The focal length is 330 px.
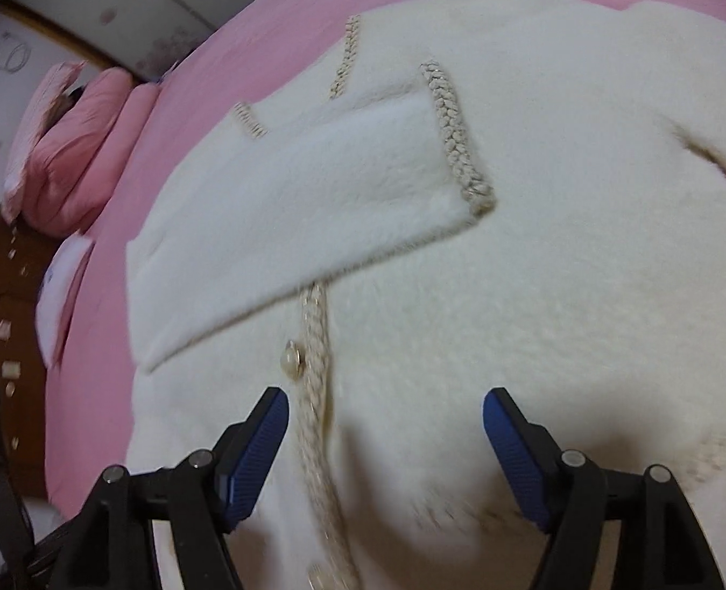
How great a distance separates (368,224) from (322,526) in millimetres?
166

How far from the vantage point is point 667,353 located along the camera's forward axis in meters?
0.088

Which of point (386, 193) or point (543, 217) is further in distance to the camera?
point (386, 193)

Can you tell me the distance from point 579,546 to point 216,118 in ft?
1.788

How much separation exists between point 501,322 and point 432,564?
117 millimetres

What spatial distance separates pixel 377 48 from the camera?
23.4 centimetres

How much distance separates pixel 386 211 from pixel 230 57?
0.692 metres

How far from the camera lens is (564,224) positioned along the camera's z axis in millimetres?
125

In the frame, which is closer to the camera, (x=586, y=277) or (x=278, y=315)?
(x=586, y=277)

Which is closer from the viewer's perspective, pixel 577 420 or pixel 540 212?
pixel 577 420

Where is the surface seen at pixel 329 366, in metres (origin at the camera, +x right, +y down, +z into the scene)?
(-0.018, 0.037, 0.171)

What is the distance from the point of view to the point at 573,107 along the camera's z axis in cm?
13.2

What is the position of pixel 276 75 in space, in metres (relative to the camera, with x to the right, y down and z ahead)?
(-0.115, -0.279, 0.344)

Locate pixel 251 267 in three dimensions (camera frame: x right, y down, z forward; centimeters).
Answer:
(-7.7, -1.9, 22.0)

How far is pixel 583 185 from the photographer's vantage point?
0.404 ft

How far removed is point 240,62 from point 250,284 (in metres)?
0.528

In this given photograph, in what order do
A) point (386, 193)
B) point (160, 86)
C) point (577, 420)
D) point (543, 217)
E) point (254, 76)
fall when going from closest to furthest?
point (577, 420) → point (543, 217) → point (386, 193) → point (254, 76) → point (160, 86)

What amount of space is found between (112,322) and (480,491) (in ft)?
1.821

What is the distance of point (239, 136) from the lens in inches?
12.09

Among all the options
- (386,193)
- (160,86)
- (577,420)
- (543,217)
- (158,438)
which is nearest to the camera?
(577,420)

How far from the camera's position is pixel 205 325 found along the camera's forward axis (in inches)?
9.38

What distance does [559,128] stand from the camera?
134 mm

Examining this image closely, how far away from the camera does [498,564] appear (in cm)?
9.5
